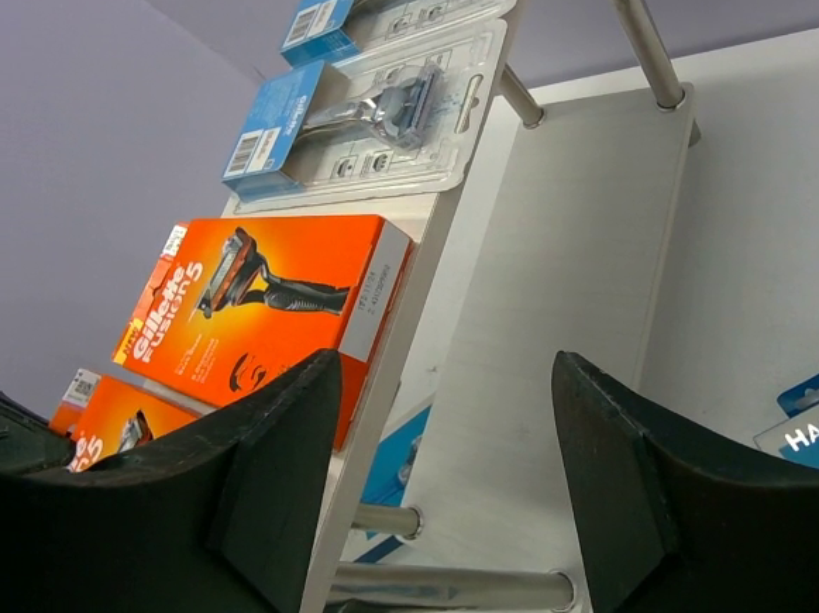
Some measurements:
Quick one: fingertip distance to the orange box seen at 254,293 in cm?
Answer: ~15.6 centimeters
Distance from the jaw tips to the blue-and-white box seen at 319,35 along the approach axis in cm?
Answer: ~27.3 centimeters
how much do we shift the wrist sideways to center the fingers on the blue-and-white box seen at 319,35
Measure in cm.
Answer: left 8.1 centimeters
